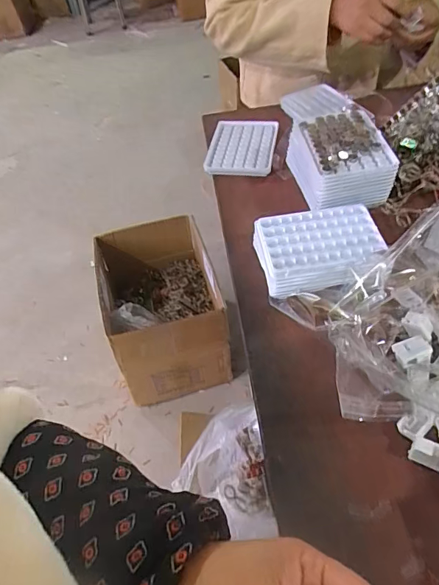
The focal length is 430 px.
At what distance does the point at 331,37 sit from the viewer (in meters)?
0.781

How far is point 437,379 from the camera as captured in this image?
1.213 ft

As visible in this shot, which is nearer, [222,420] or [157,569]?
[157,569]

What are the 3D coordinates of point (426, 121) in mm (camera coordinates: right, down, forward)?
(282, -232, 588)

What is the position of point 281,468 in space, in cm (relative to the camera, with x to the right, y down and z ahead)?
(5.0, 14.1, 34.6)

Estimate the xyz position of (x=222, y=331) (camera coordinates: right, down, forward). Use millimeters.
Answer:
(8, 92, 1011)

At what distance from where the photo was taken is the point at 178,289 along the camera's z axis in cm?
123.4

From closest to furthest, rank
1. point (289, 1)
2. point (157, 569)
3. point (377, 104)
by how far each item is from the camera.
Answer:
point (157, 569)
point (377, 104)
point (289, 1)

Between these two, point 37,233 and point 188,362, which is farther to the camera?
point 37,233

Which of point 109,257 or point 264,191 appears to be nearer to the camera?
point 264,191

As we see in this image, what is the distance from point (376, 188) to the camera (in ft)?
1.647

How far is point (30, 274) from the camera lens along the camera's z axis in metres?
1.533

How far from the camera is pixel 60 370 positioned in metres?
1.271

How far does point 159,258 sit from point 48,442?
105.2cm

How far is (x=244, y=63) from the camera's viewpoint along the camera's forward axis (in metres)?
0.929

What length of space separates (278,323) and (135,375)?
0.693m

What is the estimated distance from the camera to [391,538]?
1.010 feet

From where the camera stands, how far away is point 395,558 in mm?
300

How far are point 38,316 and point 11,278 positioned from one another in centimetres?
21.0

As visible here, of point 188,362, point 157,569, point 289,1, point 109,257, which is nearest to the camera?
point 157,569

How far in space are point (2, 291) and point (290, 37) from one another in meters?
1.222

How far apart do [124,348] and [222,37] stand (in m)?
0.688

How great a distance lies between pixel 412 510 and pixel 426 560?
0.103 ft
